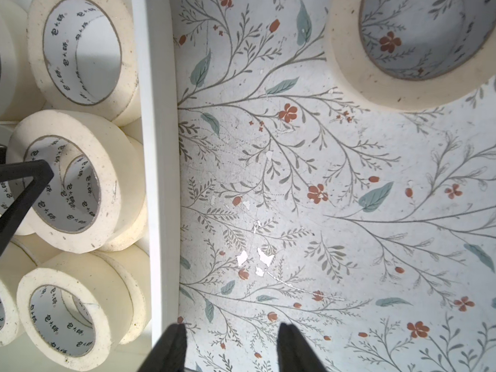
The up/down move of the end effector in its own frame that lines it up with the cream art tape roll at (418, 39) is 104mm up.
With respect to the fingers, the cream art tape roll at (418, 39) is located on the right.
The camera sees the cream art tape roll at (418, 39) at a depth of 193mm.
